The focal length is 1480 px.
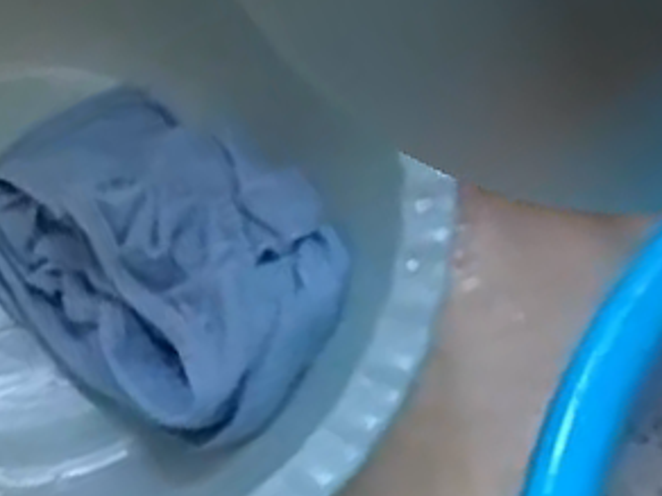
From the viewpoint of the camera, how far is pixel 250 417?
2.135 ft

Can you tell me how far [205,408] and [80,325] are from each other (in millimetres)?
90

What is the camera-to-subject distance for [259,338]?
2.078 ft

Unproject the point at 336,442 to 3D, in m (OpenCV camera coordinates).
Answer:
(0.002, 0.077, 0.593)

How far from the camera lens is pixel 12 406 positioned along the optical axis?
698mm

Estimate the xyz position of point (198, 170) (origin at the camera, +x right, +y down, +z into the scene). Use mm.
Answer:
(-60, -35, 674)

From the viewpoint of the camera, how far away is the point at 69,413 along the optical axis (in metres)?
0.70

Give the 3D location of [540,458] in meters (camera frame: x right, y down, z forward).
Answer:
(0.076, 0.077, 0.564)

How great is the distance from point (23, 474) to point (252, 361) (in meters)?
0.14

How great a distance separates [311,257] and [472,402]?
11.9cm

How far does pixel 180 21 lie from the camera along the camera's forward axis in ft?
2.46

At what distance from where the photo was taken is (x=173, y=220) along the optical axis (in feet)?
2.17

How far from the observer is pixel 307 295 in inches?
25.94

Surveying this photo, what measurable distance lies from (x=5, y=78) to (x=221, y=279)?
0.569 feet

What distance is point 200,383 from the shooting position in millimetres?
634

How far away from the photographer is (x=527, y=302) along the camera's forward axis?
75.8cm

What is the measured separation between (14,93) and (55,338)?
128 millimetres
